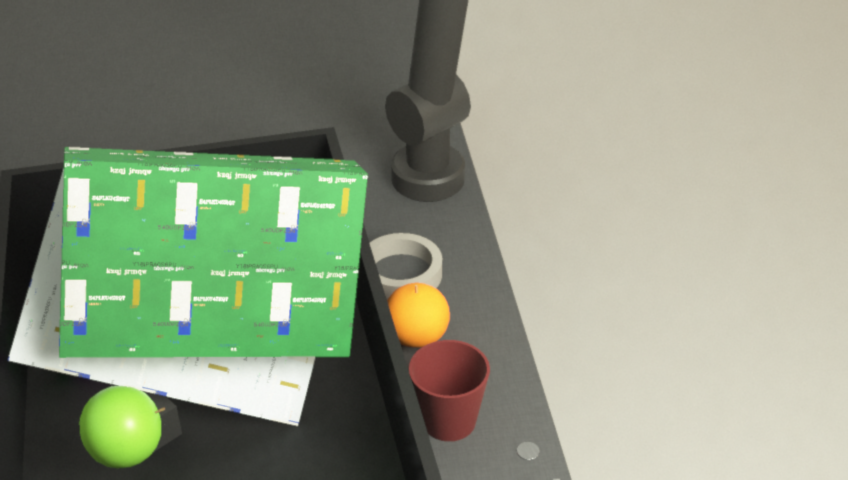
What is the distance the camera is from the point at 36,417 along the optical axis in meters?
1.229

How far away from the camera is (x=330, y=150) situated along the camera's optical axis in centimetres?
140.6

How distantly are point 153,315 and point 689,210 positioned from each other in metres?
1.765

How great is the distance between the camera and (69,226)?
1.055m

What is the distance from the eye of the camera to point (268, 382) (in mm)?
1209

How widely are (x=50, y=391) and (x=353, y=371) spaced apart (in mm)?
329

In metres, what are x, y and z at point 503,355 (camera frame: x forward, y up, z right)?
(1.302, -0.130, 0.089)

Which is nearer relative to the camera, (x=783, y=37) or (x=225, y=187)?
(x=225, y=187)

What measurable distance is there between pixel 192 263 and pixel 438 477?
30.8 centimetres

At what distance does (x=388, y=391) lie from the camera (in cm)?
119.2

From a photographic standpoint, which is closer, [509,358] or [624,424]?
[509,358]

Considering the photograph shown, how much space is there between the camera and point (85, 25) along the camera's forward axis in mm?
1893

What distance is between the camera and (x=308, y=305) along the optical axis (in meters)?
1.143

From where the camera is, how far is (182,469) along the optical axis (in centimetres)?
117.4

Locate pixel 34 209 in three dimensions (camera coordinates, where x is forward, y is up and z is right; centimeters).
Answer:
(140.5, 3.7, -47.2)

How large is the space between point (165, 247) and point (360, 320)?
1.048ft

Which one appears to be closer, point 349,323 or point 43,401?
point 349,323
